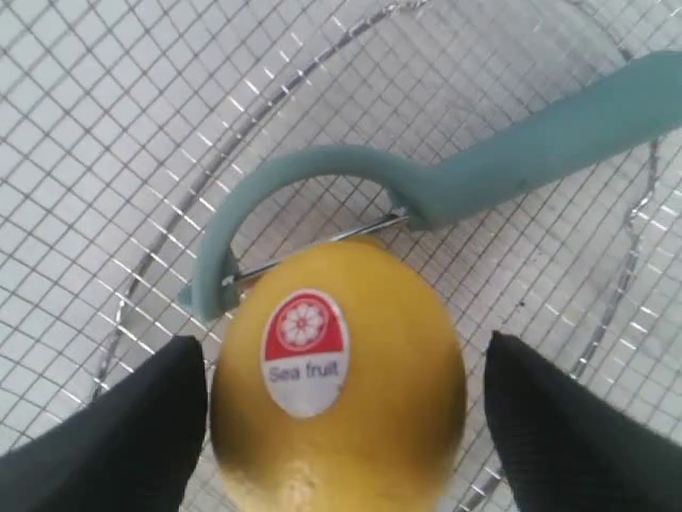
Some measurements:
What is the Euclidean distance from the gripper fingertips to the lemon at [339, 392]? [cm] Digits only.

2.2

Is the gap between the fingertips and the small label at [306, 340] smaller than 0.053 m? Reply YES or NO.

YES

